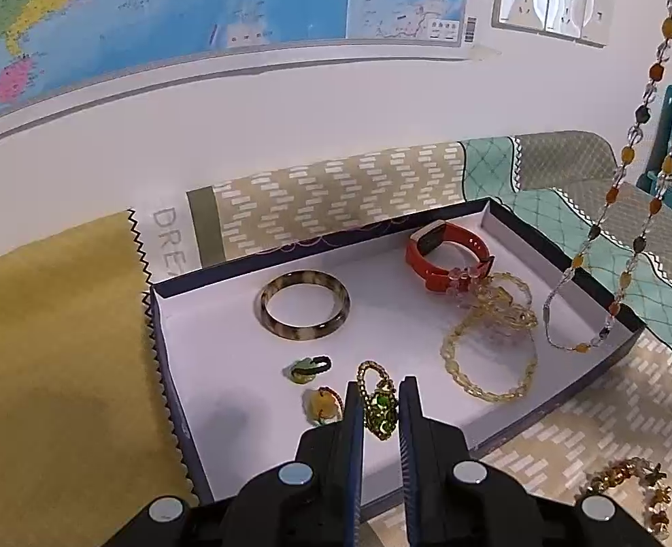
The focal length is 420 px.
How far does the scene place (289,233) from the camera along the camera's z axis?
1.248 ft

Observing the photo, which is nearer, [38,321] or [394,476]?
[394,476]

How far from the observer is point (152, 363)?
0.251 meters

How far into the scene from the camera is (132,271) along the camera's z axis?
322 millimetres

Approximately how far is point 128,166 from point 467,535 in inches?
13.27

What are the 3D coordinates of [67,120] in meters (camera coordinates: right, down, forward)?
(-0.208, -0.117, 0.256)

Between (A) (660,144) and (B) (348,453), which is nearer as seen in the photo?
(B) (348,453)

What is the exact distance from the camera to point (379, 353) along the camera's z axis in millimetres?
258

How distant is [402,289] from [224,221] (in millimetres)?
160

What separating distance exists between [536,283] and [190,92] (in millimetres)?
320

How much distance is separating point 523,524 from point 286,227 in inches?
13.35

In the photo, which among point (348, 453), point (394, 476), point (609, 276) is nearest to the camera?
point (348, 453)

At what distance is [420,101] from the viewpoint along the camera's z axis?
1.304 ft

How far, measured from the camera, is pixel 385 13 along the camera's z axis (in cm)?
32.4

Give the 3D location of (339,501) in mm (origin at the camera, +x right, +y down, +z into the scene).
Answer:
(0, 44, 73)

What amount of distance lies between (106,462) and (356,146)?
33.8 cm

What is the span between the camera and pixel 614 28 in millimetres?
446

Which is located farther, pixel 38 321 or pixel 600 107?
pixel 600 107

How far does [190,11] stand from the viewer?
0.256 m

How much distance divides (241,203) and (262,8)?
0.164 meters

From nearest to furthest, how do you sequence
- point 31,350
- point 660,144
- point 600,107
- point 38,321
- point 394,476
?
1. point 394,476
2. point 31,350
3. point 38,321
4. point 600,107
5. point 660,144

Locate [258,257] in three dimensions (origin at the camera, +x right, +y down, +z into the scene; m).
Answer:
(-0.054, -0.012, 0.290)

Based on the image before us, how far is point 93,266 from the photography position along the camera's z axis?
0.301 meters
